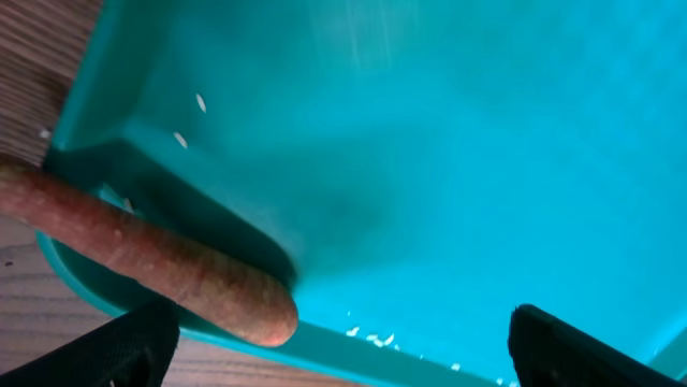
how much further forward from fingertips to the carrot at pixel (x=222, y=289)
Reply in plain English.
=> Roughly 0.028 m.
Does the carrot at pixel (x=222, y=289) lie on the left-hand or right-hand side of the gripper? Reply in plain English.
=> The carrot at pixel (x=222, y=289)? left.
